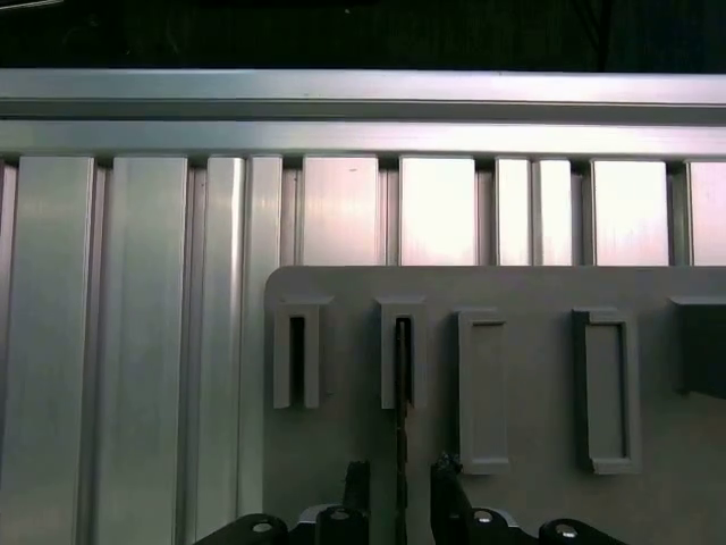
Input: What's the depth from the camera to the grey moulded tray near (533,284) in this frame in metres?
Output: 0.175 m
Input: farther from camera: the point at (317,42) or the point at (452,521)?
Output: the point at (317,42)
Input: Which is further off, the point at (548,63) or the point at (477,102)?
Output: the point at (548,63)
